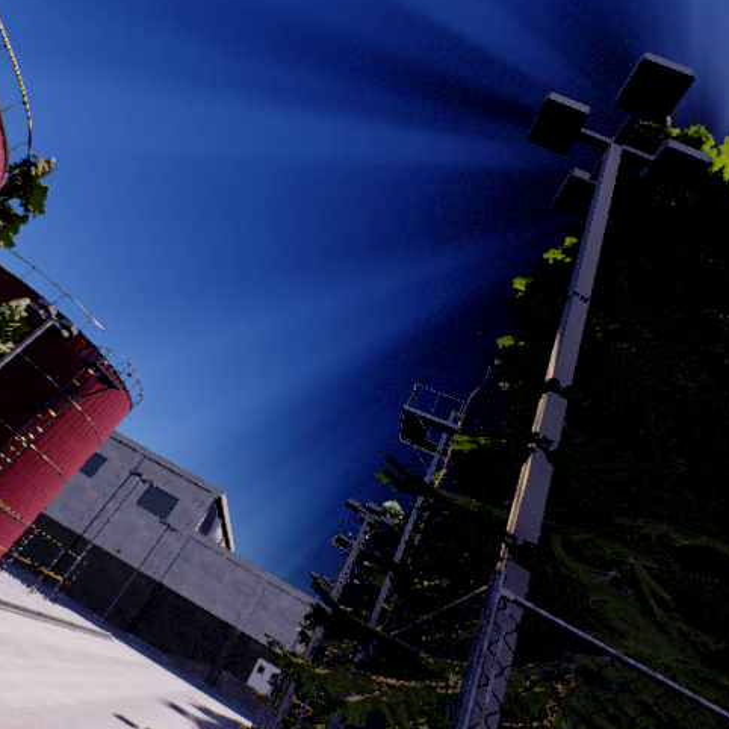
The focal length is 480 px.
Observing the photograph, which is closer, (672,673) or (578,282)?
(672,673)

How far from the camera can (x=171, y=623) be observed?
5427 cm

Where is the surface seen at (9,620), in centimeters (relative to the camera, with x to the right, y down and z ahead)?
(-1351, 965, 1915)

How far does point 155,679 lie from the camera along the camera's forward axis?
95.0 ft

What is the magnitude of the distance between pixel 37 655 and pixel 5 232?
18.7m

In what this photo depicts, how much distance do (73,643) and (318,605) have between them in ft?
80.8

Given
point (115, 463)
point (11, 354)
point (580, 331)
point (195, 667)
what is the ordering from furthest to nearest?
point (115, 463)
point (195, 667)
point (11, 354)
point (580, 331)

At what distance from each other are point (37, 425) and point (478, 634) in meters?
31.5

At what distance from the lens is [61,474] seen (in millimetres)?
30738

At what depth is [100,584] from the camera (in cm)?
5141

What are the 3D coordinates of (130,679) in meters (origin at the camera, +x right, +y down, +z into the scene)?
(-10.67, 14.25, 23.19)

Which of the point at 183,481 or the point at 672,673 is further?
the point at 183,481

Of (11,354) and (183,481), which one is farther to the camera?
(183,481)

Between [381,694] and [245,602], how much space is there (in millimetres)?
54666

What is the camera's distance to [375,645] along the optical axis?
5690 millimetres

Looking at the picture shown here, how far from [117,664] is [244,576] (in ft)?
97.4

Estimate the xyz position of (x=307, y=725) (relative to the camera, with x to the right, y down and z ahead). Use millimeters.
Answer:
(-1989, 12527, 17969)

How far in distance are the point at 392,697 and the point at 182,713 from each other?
2359 cm

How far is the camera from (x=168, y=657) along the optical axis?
49837mm

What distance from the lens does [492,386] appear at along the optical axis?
15217mm

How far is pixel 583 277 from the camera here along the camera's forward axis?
5.21m

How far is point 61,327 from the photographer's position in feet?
75.1

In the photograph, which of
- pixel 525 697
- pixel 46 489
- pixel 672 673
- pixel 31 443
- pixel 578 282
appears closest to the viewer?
pixel 672 673
